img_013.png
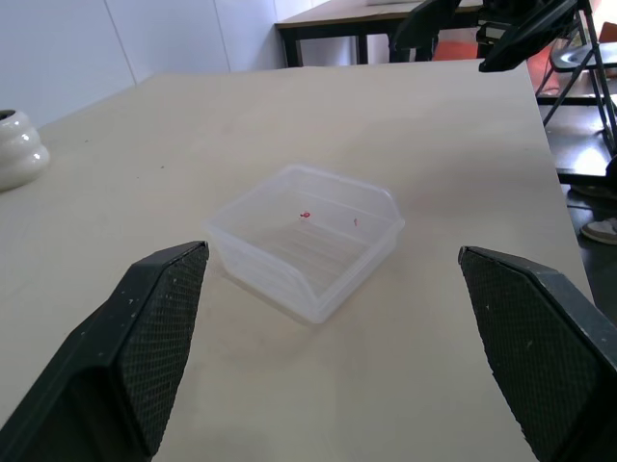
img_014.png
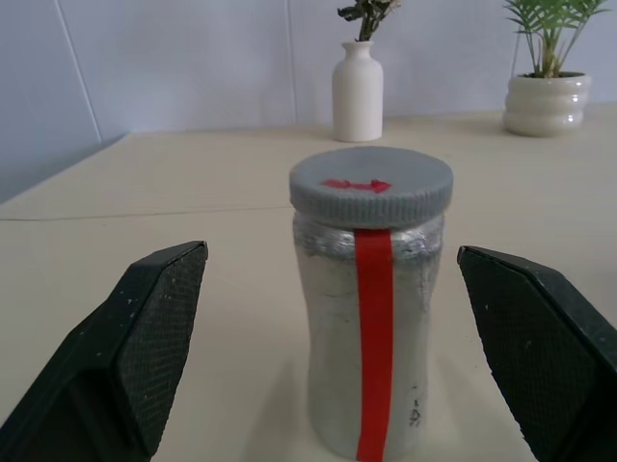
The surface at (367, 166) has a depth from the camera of 11 cm.
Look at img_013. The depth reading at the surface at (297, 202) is 34 cm.
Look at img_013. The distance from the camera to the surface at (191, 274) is 9 cm.
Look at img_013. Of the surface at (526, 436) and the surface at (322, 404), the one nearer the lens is the surface at (526, 436).
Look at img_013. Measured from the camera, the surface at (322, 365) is 20 cm away.
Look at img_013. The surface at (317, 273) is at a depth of 26 cm.
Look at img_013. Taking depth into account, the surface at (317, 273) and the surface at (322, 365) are 7 cm apart.
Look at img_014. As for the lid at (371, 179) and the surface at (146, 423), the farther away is the lid at (371, 179).
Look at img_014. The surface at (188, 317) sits 9 cm from the camera.
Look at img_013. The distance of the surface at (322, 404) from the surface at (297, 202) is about 19 cm.
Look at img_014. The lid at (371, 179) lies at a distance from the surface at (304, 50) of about 66 cm.
